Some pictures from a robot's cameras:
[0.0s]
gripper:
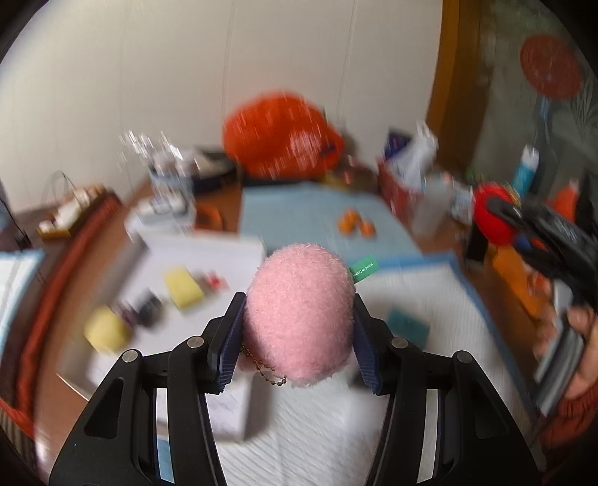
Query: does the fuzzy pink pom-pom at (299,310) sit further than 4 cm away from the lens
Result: yes
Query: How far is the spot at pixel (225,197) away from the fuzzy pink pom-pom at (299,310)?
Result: It comes to 52 cm.
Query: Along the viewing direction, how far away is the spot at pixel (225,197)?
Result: Looks like 56 cm.
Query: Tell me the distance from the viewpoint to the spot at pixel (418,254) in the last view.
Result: It's about 46 cm away.
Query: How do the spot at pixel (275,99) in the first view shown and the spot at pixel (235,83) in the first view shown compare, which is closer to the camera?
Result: The spot at pixel (275,99) in the first view shown is closer.
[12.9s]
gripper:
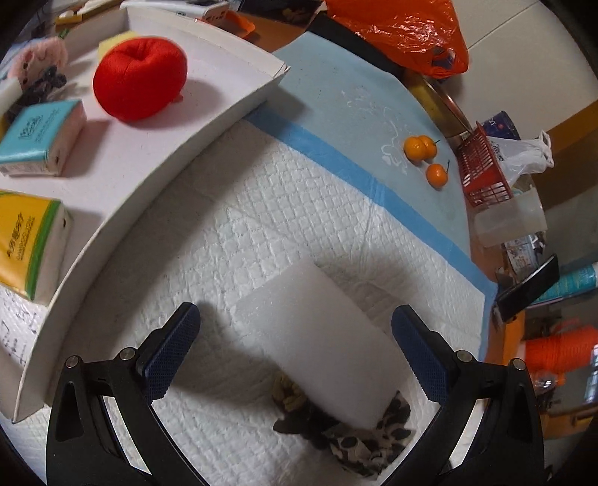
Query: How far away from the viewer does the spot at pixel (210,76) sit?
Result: Close to 16 cm.
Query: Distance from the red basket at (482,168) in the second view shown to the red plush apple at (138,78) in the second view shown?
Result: 49 cm or so.
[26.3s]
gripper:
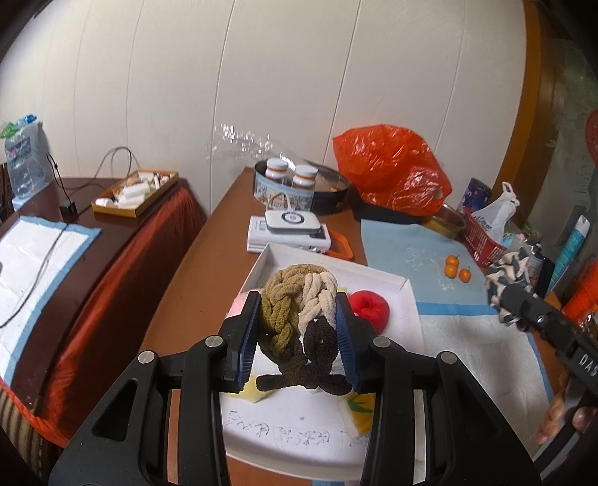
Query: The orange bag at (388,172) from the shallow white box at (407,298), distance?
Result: Best guess: 32 cm.
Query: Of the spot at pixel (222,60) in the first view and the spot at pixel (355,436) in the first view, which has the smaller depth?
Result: The spot at pixel (355,436) in the first view sits closer.
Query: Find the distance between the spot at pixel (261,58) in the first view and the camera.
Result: Roughly 54 cm from the viewpoint.
